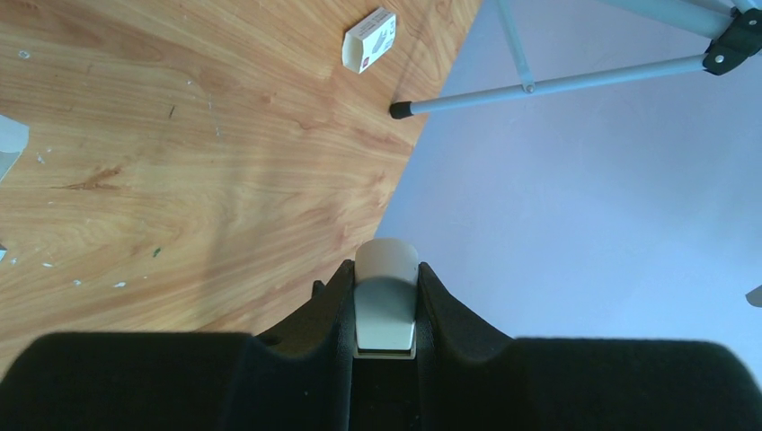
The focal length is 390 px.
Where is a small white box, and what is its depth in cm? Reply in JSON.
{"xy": [368, 39], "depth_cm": 30.0}
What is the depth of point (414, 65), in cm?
46.8
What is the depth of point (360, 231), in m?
0.599
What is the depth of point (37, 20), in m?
0.130
